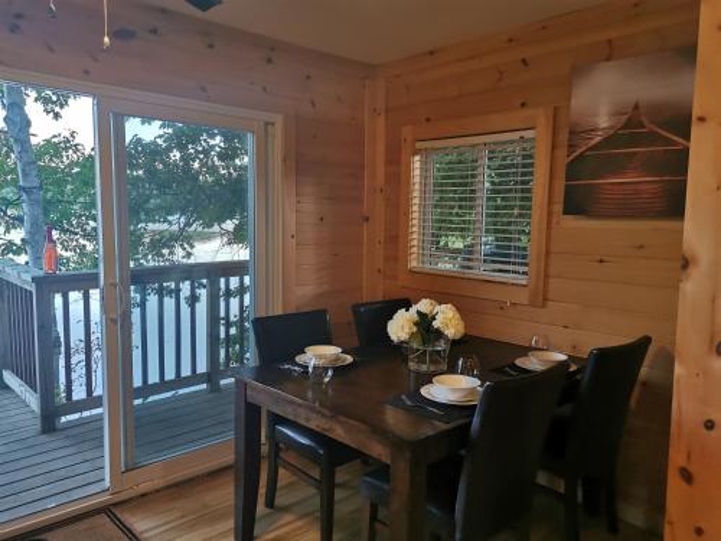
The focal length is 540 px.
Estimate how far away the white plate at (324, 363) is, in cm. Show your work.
Endpoints: (294, 361), (354, 360)
Physical size ≈ 27.1 cm
Size in pixels = √((354 - 294)² + (361 - 360)²) = 60 px
Depth = focal length × physical size / size in pixels = 540 × 27.1 / 60 = 243.9 cm
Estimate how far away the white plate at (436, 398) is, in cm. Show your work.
Endpoints: (419, 392), (480, 396)
Physical size ≈ 22.4 cm
Size in pixels = √((480 - 419)² + (396 - 392)²) = 61 px
Depth = focal length × physical size / size in pixels = 540 × 22.4 / 61 = 198.3 cm
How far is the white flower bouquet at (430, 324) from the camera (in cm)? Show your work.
Endpoints: (386, 327), (462, 316)
Physical size ≈ 33.7 cm
Size in pixels = √((462 - 386)² + (327 - 316)²) = 77 px
Depth = focal length × physical size / size in pixels = 540 × 33.7 / 77 = 236.3 cm
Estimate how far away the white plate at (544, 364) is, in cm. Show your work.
Endpoints: (513, 362), (576, 369)
Physical size ≈ 29.5 cm
Size in pixels = √((576 - 513)² + (369 - 362)²) = 63 px
Depth = focal length × physical size / size in pixels = 540 × 29.5 / 63 = 252.9 cm
